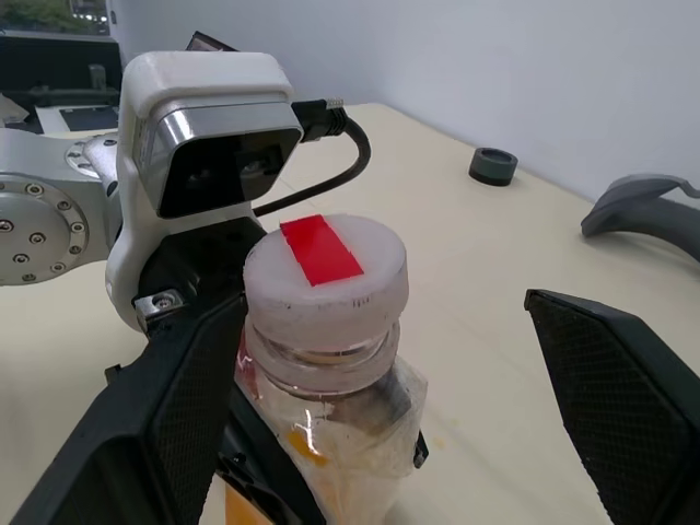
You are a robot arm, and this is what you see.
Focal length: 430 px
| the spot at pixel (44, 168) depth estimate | 176 mm. |
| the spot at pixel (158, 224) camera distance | 154 mm. |
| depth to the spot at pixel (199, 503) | 71 mm. |
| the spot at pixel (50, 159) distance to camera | 185 mm. |
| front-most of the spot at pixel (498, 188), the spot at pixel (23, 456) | The spot at pixel (23, 456). |
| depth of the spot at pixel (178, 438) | 64 mm. |
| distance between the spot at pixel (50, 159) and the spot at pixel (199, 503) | 175 mm. |
